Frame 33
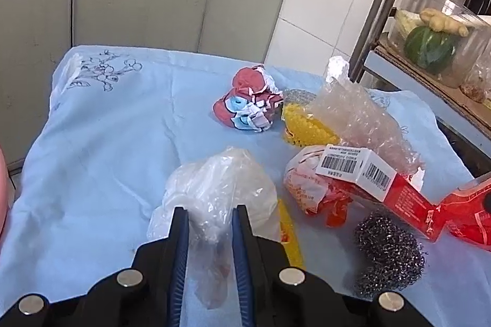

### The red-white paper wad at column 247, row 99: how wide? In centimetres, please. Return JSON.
{"estimate_cm": 5.5}

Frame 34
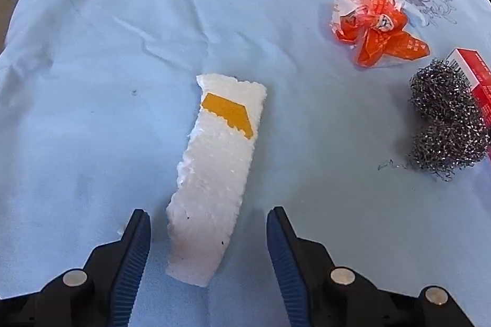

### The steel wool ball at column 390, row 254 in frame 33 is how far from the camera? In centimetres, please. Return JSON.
{"estimate_cm": 18.9}

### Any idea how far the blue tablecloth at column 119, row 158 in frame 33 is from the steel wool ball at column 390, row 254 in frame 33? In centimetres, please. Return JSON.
{"estimate_cm": 21.8}

